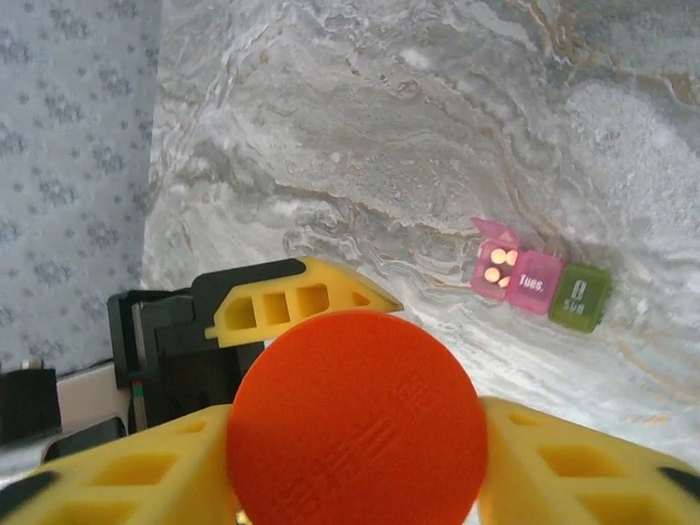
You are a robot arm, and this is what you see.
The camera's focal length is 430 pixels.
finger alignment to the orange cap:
right by 0 cm and up by 1 cm
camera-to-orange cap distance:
8 cm
